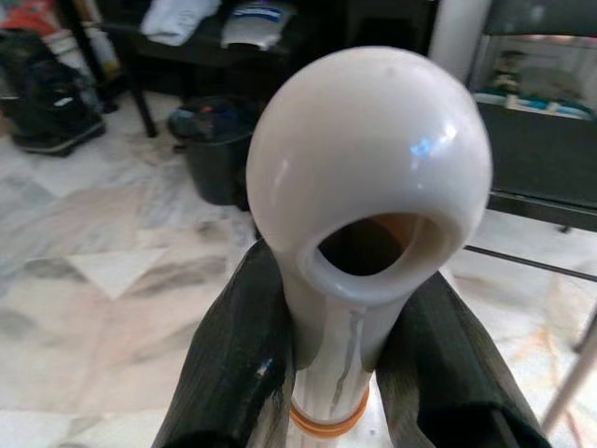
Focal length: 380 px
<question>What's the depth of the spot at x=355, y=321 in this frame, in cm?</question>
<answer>6.2 centimetres</answer>
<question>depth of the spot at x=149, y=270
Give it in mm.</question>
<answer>1049 millimetres</answer>
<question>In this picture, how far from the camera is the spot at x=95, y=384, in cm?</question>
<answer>85.3 centimetres</answer>
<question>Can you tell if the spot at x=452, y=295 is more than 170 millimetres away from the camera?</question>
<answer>No</answer>
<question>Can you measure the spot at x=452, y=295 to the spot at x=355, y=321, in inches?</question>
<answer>0.8 inches</answer>
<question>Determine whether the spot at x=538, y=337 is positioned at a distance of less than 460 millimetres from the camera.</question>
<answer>No</answer>
